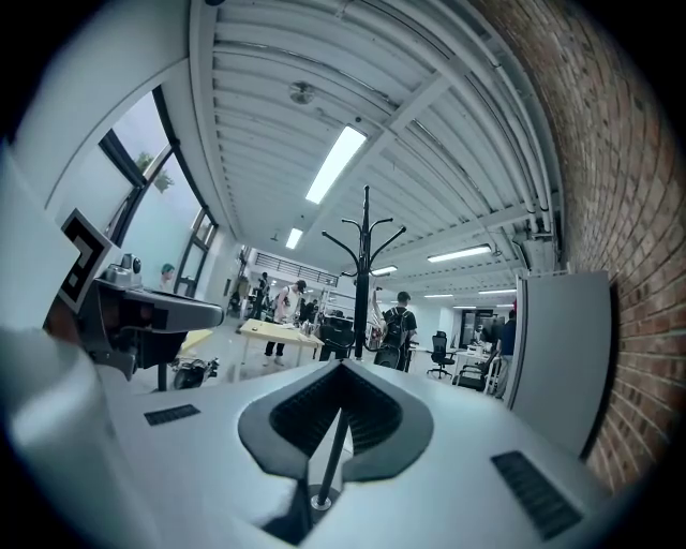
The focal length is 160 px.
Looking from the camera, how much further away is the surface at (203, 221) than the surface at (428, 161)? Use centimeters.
133 centimetres.

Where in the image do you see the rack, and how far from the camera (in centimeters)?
(364, 268), 69 centimetres

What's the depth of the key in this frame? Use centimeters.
No key in view.

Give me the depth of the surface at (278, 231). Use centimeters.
391 centimetres.

